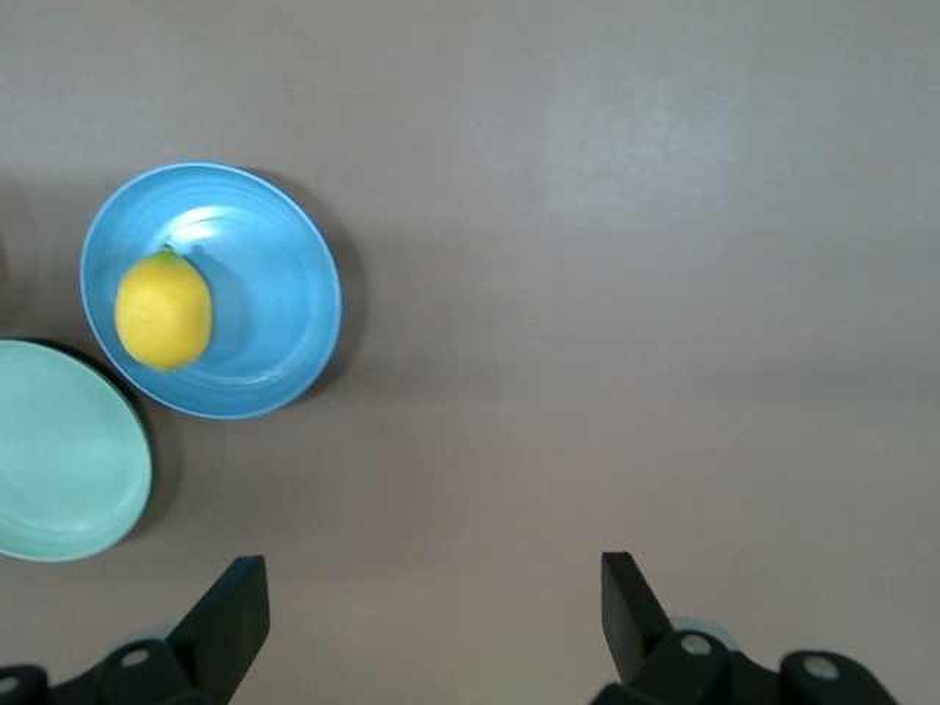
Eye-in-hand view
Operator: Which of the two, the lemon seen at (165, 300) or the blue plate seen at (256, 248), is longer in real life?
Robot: blue plate
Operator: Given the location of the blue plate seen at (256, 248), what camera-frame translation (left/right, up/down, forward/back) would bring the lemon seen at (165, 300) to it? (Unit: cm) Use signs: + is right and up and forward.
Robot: 4.9, 4.3, 4.0
